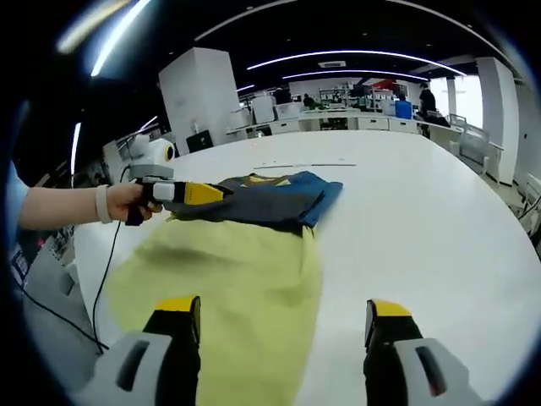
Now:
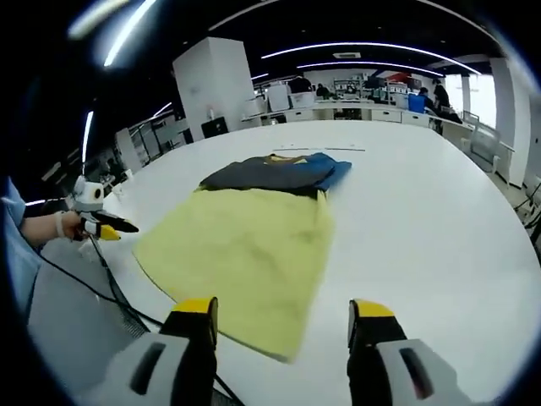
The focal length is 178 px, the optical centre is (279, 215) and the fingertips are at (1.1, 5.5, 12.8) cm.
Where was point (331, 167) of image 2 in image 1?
[320, 192]
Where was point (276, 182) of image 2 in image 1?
[254, 212]
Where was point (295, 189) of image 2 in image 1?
[276, 224]
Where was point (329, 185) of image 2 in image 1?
[317, 217]
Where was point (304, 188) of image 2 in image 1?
[287, 222]
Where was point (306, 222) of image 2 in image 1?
[290, 269]
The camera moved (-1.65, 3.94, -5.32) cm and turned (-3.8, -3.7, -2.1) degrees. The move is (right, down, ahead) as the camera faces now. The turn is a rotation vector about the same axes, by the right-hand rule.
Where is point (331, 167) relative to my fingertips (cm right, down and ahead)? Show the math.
Same point in image 1: (320, 192)
Lens distortion: too large to triangulate
Depth by eye ~ 32.7 cm
Right of the camera ~ 10.1 cm
Down from the camera ~ -9.3 cm
From the fingertips = (right, down, depth) - fingertips = (10.1, -9.3, 32.7) - (1.1, 5.5, 12.8) = (9.0, -14.8, 19.9) cm
Would the fingertips close on that exact spot? no
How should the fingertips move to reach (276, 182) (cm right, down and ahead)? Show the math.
Same point in image 1: (254, 212)
Lens distortion: small
With the camera's turn undone = (254, 212) rotated by (3.8, 3.7, 2.1) degrees = (266, 200)
Parallax in y = 200 - 182 = 18 px
Pixels from centre = 200 - 215 = -15 px
Depth = (focal length * move down - pixels from centre * move ahead) / parallax = (178 * 3.94 - (-15) * (-5.32)) / 18 = (701.32 - 79.8) / 18 = 621.52 / 18 = 34.5 cm
Right of the camera ~ -0.6 cm
Down from the camera ~ -6.6 cm
From the fingertips = (right, down, depth) - fingertips = (-0.6, -6.6, 34.5) - (1.1, 5.5, 12.8) = (-1.7, -12.1, 21.7) cm
Would the fingertips close on that exact spot? no
